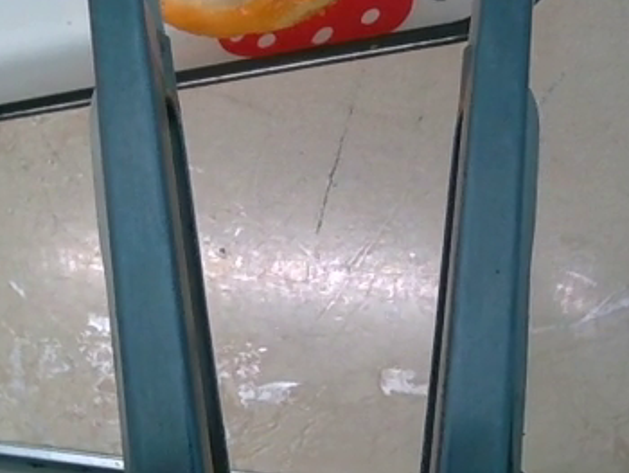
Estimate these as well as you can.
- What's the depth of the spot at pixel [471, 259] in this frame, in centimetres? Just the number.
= 8.2
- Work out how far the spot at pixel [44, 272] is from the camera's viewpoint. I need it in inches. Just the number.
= 12.5
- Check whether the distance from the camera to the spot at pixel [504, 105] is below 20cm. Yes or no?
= yes
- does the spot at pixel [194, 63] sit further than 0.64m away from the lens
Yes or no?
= no
